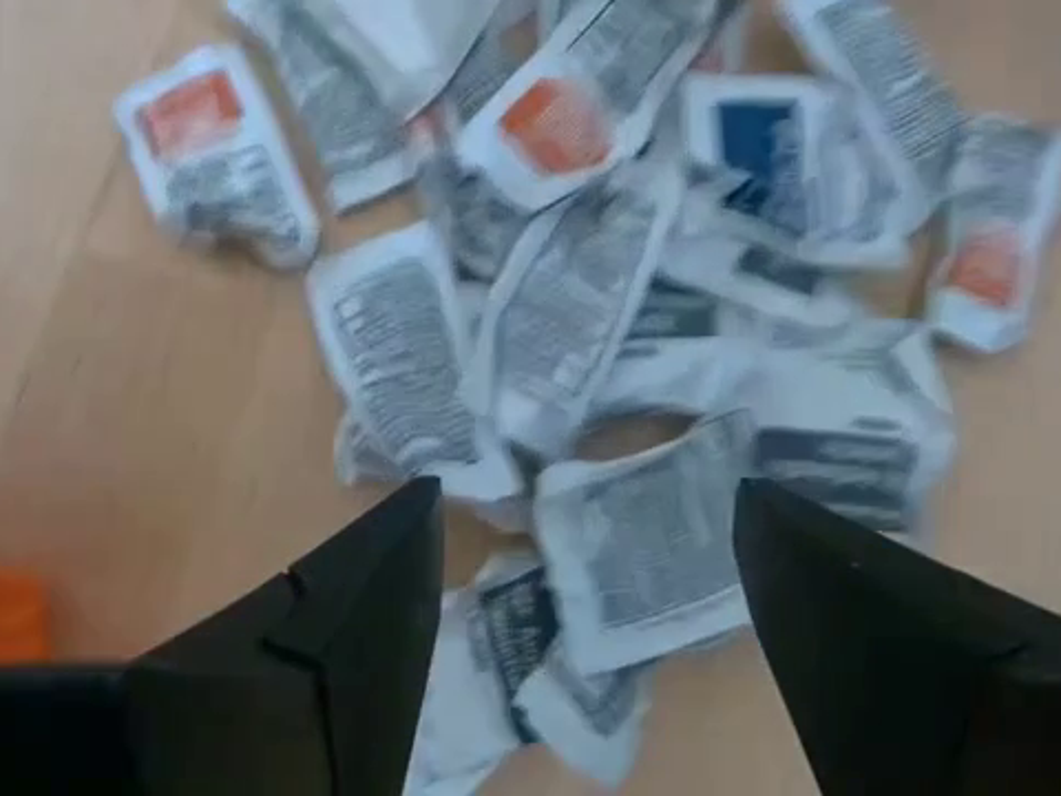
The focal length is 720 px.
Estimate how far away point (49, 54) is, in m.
0.163
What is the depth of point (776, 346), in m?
0.161
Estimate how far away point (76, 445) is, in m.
0.159
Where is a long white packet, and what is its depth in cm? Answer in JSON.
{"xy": [562, 124], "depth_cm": 14.9}
